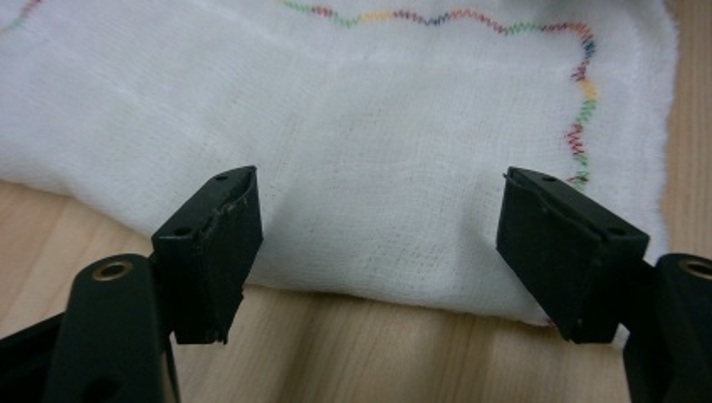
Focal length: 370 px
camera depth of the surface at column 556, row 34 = 0.141m
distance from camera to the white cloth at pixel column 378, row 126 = 0.116m
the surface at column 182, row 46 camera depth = 0.141m
